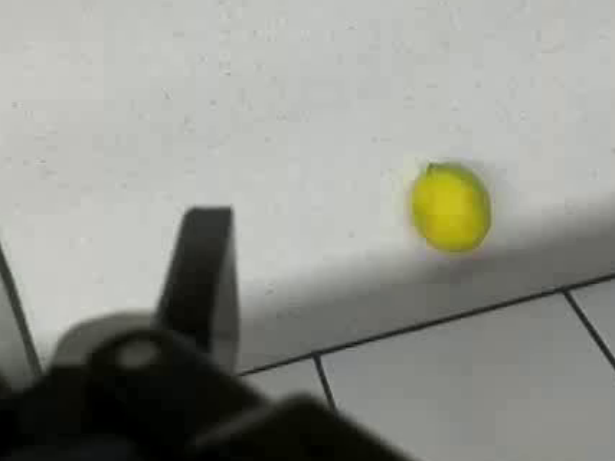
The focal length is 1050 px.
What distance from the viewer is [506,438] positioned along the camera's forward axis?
733mm

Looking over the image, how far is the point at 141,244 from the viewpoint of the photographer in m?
0.727

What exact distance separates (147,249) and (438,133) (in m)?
0.217

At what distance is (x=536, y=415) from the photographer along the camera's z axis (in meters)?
0.744

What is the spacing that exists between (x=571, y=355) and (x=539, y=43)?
0.762 ft

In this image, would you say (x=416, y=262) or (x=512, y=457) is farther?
(x=416, y=262)

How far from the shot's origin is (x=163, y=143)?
688mm

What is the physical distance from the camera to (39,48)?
2.076 feet

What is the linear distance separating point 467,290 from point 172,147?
0.869 ft

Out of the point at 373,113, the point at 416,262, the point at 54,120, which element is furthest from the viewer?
the point at 416,262

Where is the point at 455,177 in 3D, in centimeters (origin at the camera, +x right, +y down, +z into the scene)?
(10.3, -3.7, 72.6)

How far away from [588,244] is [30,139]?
0.425m

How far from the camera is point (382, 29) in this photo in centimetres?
67.5

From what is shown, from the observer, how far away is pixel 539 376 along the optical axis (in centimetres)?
77.1

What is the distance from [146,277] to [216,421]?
0.649 m

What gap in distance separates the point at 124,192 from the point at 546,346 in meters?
0.331

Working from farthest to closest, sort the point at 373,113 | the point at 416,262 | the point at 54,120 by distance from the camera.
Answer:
1. the point at 416,262
2. the point at 373,113
3. the point at 54,120

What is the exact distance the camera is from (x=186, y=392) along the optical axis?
108 mm

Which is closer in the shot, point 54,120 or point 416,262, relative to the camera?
point 54,120

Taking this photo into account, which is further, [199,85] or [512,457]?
[512,457]

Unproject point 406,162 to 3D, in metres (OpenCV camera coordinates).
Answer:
(0.070, -0.049, 0.737)

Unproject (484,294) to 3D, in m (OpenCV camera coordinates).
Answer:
(0.137, 0.048, 0.820)

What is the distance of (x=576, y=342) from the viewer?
79.0 centimetres
